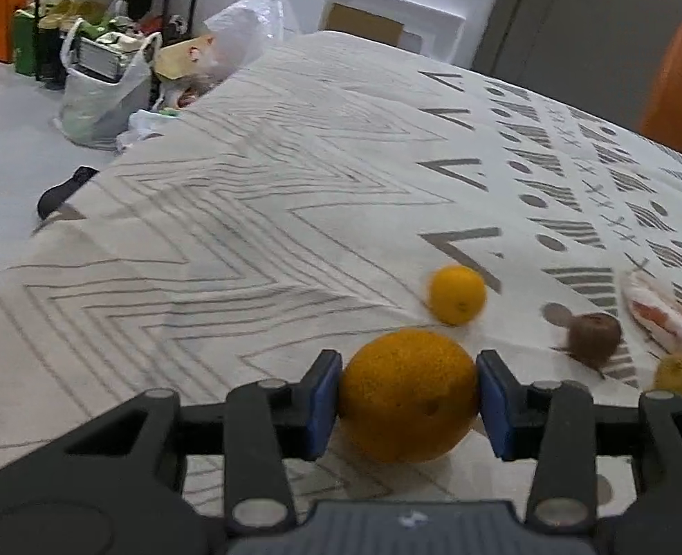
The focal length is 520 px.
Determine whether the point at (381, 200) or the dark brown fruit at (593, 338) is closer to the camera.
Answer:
The dark brown fruit at (593, 338)
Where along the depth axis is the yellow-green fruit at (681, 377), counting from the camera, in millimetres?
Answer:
190 millimetres
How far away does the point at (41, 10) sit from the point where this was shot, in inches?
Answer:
59.8 inches
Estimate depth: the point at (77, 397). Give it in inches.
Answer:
5.9 inches
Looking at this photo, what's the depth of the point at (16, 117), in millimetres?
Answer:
1489 millimetres
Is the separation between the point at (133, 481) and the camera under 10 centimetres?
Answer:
Yes
